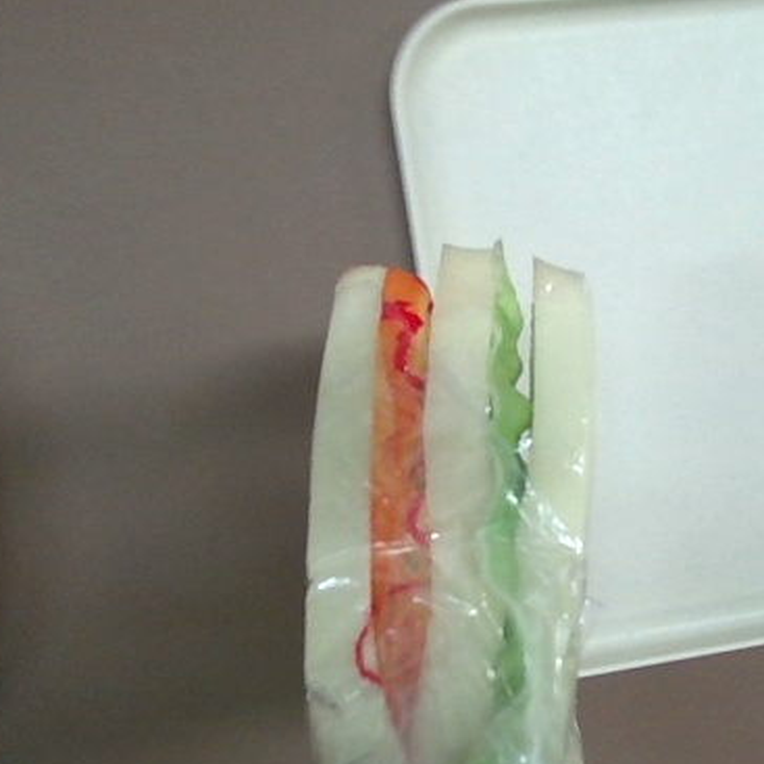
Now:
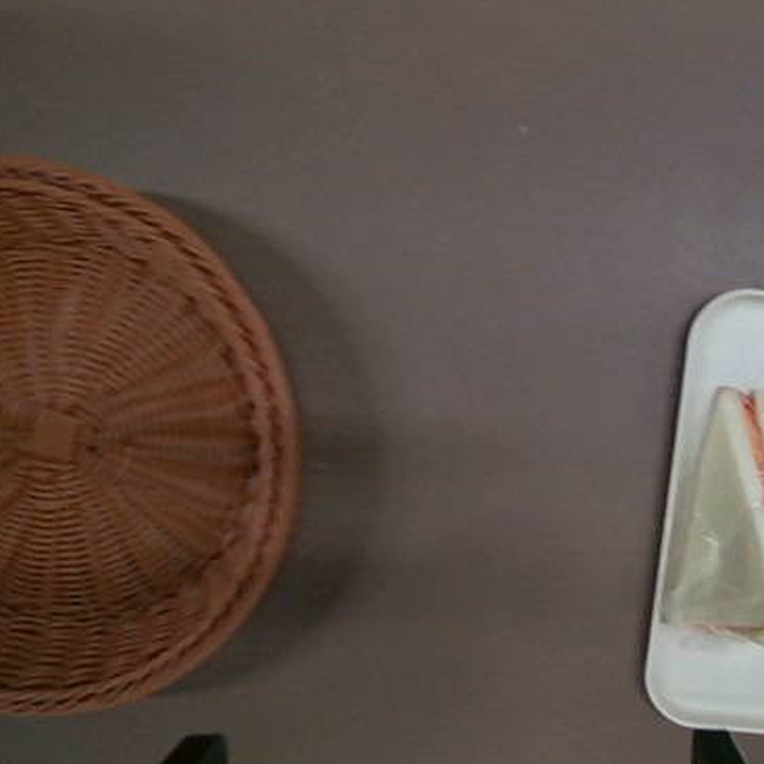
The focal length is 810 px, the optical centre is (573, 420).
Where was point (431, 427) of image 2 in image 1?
[33, 346]
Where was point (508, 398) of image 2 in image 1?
[141, 270]
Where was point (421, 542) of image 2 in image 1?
[82, 523]
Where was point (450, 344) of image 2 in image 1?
[13, 203]
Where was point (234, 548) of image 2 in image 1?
out of view
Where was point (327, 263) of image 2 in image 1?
out of view
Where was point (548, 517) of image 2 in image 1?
[265, 438]
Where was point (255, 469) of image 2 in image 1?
out of view
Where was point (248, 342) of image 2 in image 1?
out of view
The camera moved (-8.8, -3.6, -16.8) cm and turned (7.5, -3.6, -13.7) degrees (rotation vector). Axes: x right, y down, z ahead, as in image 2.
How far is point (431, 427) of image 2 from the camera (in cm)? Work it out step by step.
Match in image 1: (33, 346)
Lens distortion: small
Corrected for the turn = (33, 346) rotated by (-7.5, 3.6, 13.7) degrees = (128, 338)
Disparity in x = 128 − 431 = -303 px
Pixels from centre = 128 − 573 = -445 px
Depth = (focal length × move right − pixels from centre × move ahead) ÷ disparity = (810 × (-8.8) − (-445) × (-16.8)) ÷ (-303) = (-7128 − 7476) ÷ (-303) = -14604 ÷ (-303) = 48.2 cm
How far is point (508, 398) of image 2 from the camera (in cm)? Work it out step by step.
Match in image 1: (141, 270)
Lens distortion: small
Corrected for the turn = (141, 270) rotated by (-7.5, 3.6, 13.7) degrees = (245, 293)
Disparity in x = 245 − 508 = -263 px
Pixels from centre = 245 − 573 = -328 px
Depth = (focal length × move right − pixels from centre × move ahead) ÷ disparity = (810 × (-8.8) − (-328) × (-16.8)) ÷ (-263) = (-7128 − 5510.4) ÷ (-263) = -12638.4 ÷ (-263) = 48.1 cm
